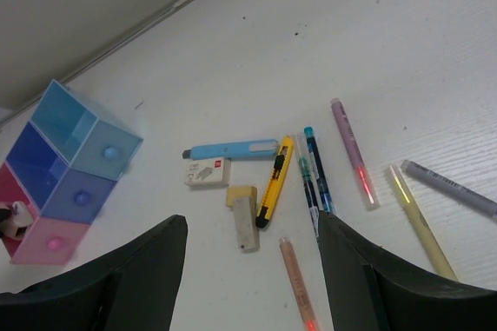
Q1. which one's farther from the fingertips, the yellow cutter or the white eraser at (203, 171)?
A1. the white eraser

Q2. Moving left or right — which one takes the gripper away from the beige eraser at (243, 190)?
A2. right

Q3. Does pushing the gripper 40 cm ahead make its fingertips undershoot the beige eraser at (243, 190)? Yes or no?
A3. no

